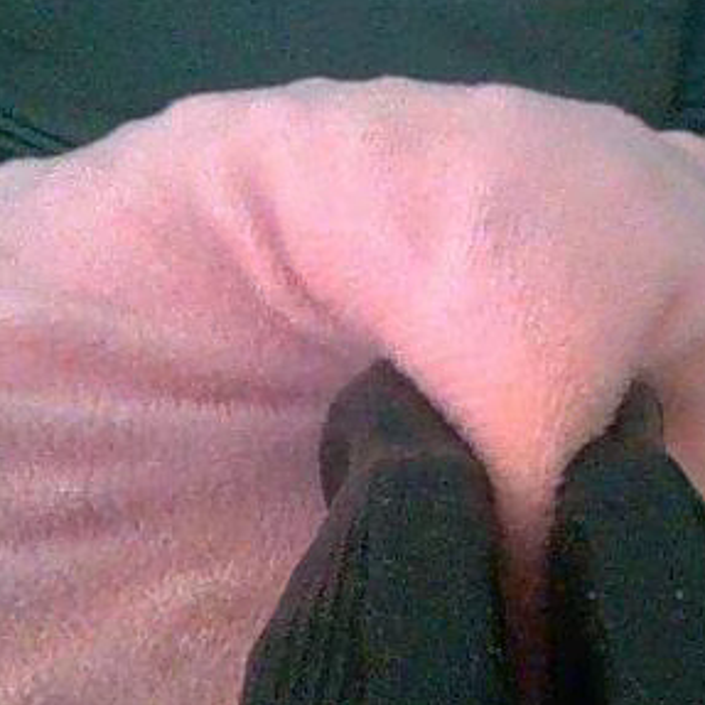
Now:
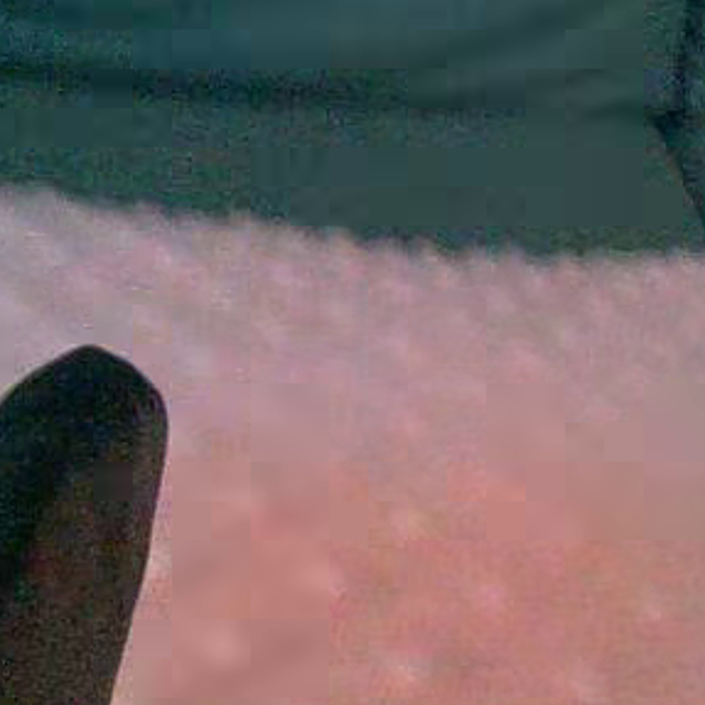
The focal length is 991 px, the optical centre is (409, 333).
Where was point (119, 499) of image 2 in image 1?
on the gripper
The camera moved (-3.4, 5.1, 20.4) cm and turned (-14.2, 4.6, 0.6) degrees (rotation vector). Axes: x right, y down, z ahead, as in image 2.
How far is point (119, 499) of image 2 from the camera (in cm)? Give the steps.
Same point in image 1: it moves with the camera, so can't triangulate
Depth by eye ≈ 8.7 cm
